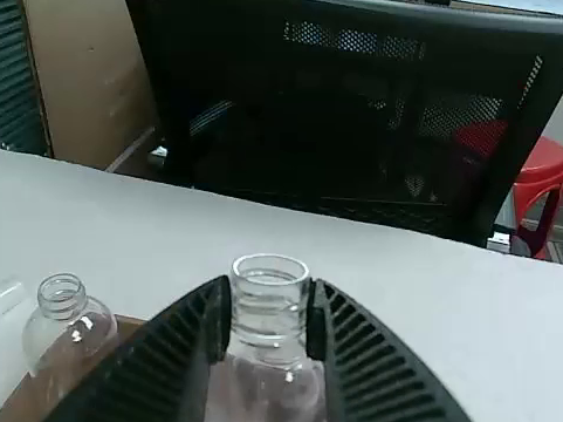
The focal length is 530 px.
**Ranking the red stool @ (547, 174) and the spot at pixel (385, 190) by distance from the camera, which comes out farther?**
The red stool @ (547, 174)

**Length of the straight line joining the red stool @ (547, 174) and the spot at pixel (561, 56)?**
About 84.0 centimeters

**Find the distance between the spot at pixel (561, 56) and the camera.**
About 47.5 centimeters

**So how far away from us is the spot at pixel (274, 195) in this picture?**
About 67.5 centimeters

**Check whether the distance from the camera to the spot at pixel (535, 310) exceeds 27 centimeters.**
Yes

